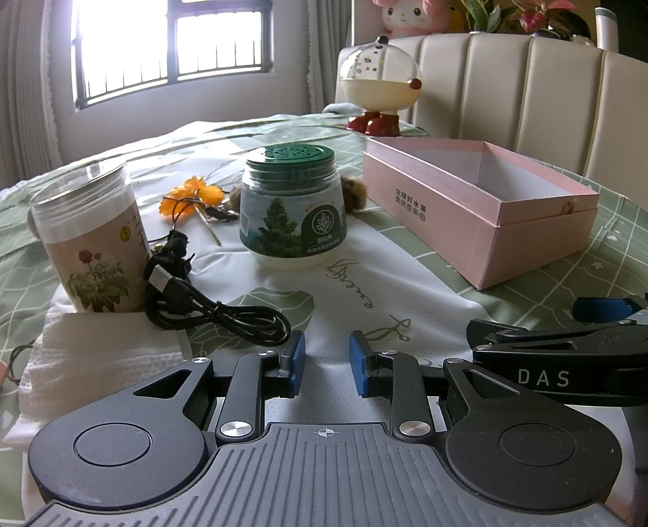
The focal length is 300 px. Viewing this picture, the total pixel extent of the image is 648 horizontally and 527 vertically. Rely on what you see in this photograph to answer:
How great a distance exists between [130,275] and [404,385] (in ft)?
0.56

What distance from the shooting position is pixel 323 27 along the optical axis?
1537 millimetres

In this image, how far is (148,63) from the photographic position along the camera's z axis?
1.38 m

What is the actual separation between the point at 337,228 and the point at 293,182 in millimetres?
49

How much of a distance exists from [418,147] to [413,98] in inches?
18.55

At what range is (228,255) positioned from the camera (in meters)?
0.23

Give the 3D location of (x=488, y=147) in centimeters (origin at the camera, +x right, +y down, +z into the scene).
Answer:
(23.1, -17.2, 36.2)

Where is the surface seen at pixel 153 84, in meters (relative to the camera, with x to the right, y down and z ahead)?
(-1.126, -1.196, 1.474)

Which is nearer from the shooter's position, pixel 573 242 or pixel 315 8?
pixel 573 242

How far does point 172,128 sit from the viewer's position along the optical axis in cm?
164.6

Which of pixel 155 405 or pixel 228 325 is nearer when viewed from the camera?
pixel 155 405

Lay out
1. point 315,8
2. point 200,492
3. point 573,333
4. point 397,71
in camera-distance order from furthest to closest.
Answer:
1. point 315,8
2. point 397,71
3. point 573,333
4. point 200,492

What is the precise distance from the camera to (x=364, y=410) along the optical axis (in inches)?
5.05

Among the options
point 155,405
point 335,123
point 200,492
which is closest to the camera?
point 200,492

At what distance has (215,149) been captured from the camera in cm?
59.7

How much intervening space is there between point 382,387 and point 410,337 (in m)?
0.08

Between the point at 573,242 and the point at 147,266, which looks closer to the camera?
the point at 147,266

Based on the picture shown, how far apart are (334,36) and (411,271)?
6.739 ft

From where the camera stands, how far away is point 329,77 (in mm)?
1730

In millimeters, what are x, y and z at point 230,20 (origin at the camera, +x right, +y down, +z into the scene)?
(-647, -1678, 1460)

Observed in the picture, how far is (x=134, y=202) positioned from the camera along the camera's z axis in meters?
0.17

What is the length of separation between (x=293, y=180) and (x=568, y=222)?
239mm

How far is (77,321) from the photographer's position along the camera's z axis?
0.14 meters
